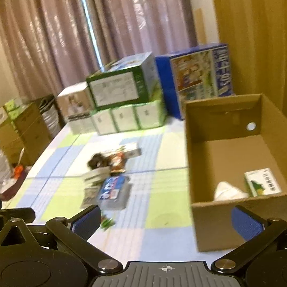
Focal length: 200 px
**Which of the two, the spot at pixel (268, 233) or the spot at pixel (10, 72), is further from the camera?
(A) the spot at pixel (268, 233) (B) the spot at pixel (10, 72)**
B

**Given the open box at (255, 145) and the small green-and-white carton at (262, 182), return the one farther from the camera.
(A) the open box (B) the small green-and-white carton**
A

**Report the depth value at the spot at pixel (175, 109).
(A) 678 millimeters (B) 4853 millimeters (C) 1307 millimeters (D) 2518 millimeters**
A

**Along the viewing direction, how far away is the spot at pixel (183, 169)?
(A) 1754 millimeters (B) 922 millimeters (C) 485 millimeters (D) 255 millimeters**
C

